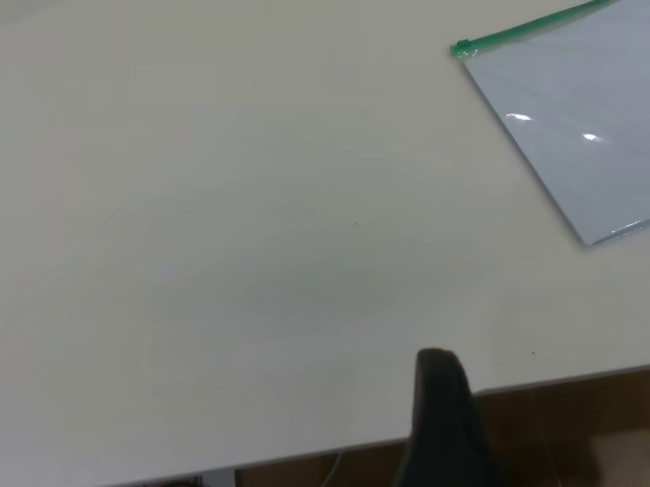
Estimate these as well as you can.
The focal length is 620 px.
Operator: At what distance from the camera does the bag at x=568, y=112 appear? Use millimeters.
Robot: About 571 mm from the camera.
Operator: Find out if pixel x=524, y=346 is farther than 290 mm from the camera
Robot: Yep
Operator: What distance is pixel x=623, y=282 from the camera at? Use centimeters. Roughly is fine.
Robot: The depth is 50 cm.
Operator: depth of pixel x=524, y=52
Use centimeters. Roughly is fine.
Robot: The camera is 60 cm from pixel x=524, y=52.
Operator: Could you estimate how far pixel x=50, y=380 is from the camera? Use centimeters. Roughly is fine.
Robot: Estimated at 48 cm.
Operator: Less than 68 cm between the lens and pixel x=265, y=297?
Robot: Yep
